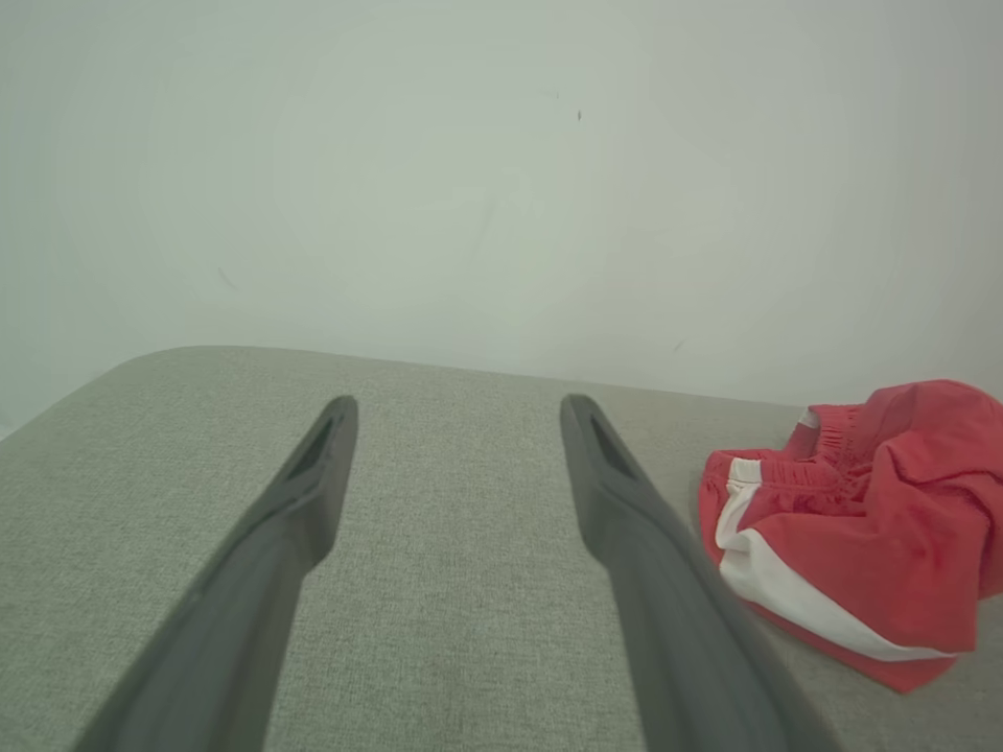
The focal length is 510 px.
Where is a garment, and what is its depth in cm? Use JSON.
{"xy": [872, 525], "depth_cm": 23.3}
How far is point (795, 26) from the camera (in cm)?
50.5
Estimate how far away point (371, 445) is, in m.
0.347
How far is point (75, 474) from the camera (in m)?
0.307
